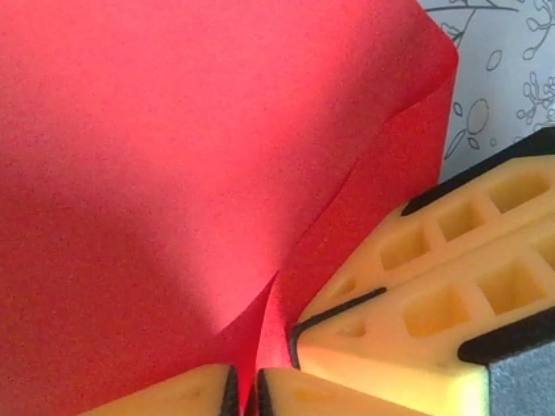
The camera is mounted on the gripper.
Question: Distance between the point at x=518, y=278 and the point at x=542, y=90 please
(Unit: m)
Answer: around 0.082 m

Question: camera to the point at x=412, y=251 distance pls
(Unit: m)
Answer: around 0.111 m

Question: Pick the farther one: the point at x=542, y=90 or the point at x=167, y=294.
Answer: the point at x=542, y=90

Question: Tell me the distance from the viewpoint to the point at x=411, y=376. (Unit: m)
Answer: around 0.082 m

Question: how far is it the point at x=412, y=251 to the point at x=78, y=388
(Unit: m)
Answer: around 0.070 m

